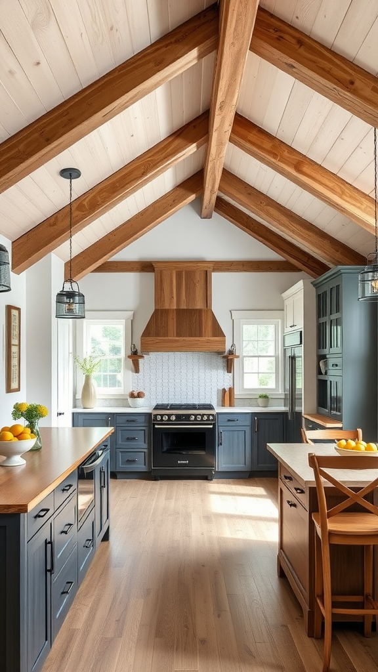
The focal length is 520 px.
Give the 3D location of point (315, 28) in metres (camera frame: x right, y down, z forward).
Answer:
(0.72, -1.75, 2.95)

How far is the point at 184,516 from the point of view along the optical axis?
4.97 meters

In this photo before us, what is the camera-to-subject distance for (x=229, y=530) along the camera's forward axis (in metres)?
4.56

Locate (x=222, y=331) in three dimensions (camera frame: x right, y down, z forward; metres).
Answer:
(0.46, -0.07, 7.01)

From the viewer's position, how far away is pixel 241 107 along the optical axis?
169 inches

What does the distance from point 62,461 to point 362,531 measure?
1.72 metres

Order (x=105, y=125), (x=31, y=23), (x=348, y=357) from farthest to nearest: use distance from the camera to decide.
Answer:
1. (x=348, y=357)
2. (x=105, y=125)
3. (x=31, y=23)

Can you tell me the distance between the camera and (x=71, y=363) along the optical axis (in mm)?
6965

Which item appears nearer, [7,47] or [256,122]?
[7,47]

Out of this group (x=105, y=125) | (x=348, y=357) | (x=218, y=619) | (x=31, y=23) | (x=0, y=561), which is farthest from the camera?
(x=348, y=357)

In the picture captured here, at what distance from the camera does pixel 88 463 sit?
3.52 m

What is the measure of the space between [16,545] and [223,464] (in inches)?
181

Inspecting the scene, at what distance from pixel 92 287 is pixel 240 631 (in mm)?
5142

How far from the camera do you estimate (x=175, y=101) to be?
4.15 metres

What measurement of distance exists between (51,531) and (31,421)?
878mm

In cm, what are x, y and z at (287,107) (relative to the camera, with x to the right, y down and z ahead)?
(74, -171, 388)

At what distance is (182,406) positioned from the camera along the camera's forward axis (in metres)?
6.73

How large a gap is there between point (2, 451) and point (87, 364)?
13.6 feet

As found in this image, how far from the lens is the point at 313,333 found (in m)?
6.10

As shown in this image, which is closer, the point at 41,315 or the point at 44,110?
the point at 44,110

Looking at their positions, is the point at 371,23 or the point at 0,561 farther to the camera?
the point at 371,23

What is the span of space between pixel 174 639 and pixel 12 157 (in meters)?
3.01

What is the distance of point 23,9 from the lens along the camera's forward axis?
8.02ft
